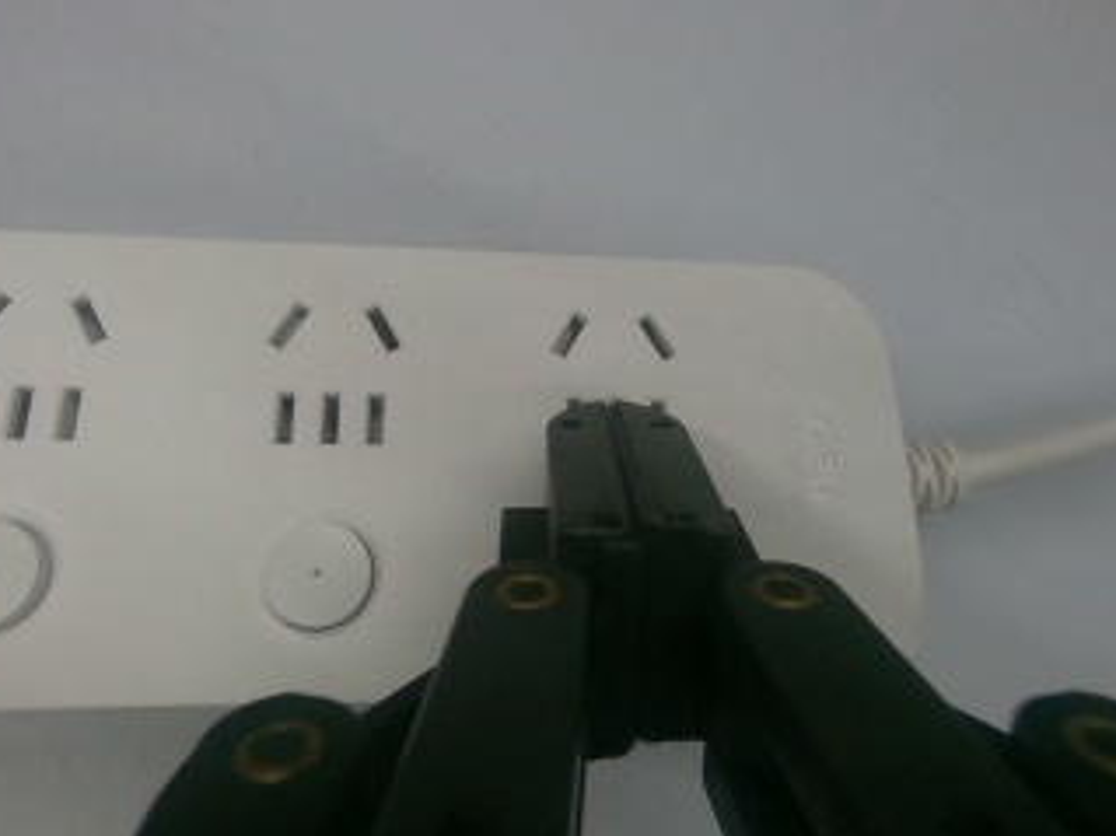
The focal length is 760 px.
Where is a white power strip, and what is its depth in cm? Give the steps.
Position in the image: (162, 452)
Edges: (351, 250), (351, 697)
Apparent span = 697 − 250 = 447 px
True span ≈ 6.4 cm
Distance from the camera = focal length × true span ÷ apparent span = 760 × 6.4 ÷ 447 = 10.9 cm
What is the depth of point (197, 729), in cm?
12.0
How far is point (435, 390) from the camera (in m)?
0.111
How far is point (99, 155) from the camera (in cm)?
14.9
